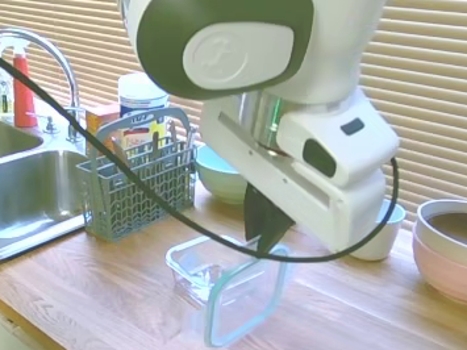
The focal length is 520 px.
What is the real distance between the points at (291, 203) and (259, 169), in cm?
4.4
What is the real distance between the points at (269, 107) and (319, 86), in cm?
4.0
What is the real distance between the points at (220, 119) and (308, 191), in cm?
11.8
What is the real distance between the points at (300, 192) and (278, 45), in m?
0.154
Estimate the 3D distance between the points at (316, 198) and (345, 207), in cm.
3.7
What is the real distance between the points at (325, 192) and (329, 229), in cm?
3.2
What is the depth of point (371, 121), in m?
0.395
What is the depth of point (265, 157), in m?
0.463
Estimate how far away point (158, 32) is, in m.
0.308
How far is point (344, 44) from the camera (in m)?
0.344
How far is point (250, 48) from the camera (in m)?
0.316
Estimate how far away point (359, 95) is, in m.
0.406
